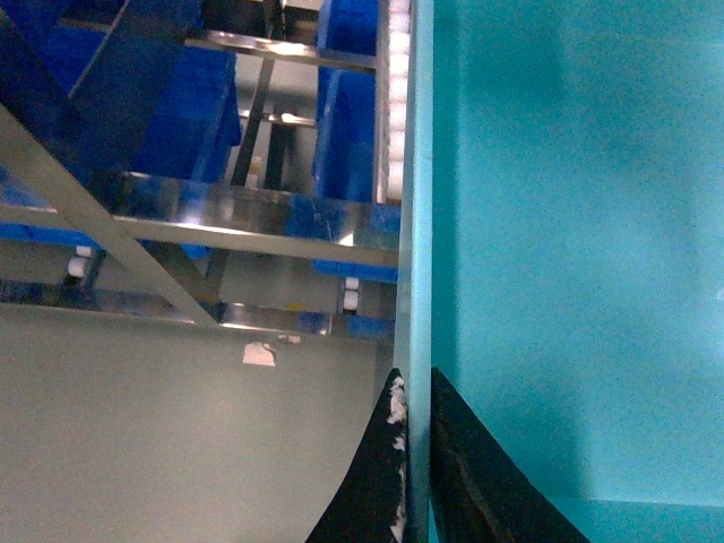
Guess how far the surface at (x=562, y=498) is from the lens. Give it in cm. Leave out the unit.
17.5
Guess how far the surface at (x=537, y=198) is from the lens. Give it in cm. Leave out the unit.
20.5
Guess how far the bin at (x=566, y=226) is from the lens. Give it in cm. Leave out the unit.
20.4
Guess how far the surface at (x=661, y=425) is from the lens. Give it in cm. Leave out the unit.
18.8
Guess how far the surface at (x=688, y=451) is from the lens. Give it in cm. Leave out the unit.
18.7
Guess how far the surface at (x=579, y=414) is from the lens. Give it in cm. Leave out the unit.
18.6
